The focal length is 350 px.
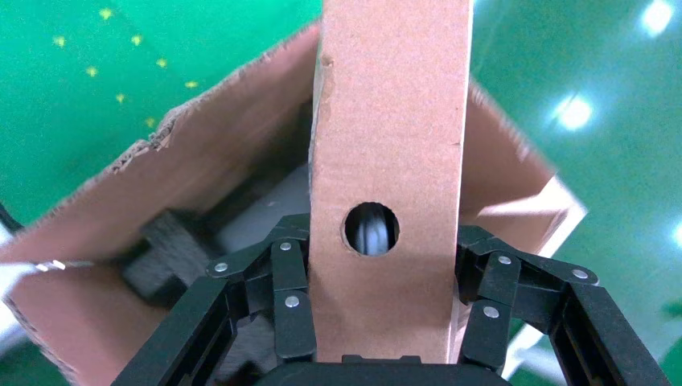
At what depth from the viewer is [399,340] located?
0.397ft

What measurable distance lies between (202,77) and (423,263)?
473mm

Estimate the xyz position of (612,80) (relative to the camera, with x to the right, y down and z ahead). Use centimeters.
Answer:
(44.7, -19.4, 57.6)

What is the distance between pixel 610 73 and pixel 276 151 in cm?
56.2

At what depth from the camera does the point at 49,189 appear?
17.91 inches

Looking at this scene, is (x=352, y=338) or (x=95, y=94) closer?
(x=352, y=338)

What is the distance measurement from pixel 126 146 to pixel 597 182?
71.1cm

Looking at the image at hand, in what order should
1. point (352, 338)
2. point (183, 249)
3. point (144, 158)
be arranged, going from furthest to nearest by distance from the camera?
point (183, 249)
point (144, 158)
point (352, 338)

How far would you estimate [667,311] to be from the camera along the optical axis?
22.02 inches

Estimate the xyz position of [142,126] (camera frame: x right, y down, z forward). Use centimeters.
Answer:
(-27.3, -9.6, 47.4)

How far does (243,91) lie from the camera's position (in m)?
0.319

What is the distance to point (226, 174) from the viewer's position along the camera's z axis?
0.477 metres

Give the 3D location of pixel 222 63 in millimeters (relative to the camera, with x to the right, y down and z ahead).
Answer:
(-171, -188, 494)

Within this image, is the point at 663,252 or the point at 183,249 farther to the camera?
the point at 663,252

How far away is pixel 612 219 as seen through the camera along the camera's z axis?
56.0 cm

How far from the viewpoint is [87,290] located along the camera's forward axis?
1.144ft

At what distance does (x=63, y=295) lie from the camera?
0.322m

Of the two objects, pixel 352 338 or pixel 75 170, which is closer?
pixel 352 338

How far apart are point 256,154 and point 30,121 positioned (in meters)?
0.295

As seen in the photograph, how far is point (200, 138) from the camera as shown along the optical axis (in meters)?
0.336

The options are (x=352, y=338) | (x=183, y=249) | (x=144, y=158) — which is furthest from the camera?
(x=183, y=249)

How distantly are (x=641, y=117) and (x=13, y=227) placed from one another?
94.3 centimetres

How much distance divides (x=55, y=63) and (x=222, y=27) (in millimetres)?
225
